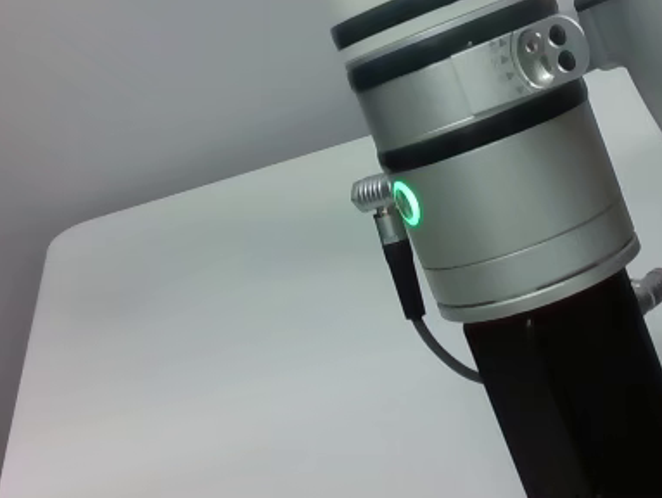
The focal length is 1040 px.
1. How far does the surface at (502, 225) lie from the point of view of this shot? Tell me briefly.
Close to 25.2 cm.
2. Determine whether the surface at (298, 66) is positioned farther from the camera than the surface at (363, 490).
Yes.
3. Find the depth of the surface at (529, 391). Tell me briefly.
About 26.6 cm.
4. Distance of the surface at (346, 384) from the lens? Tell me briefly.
About 51.2 cm from the camera.
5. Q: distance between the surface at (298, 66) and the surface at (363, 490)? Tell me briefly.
About 39.6 cm, straight-line.
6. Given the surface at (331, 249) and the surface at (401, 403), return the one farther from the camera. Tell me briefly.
The surface at (331, 249), it's more distant.
